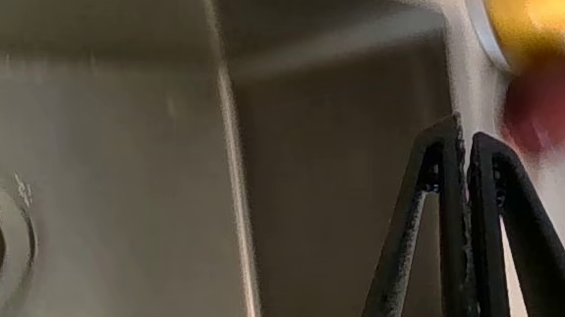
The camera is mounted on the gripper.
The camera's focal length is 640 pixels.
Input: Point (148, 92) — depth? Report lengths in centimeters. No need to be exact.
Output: 52 centimeters.
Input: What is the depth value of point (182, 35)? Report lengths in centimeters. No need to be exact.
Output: 45 centimeters.
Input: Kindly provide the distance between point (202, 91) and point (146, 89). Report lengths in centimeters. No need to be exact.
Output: 6 centimeters.
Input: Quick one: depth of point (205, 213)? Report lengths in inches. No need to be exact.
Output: 22 inches.
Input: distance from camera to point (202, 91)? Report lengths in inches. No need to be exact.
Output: 22 inches.
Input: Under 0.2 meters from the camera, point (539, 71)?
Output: No.
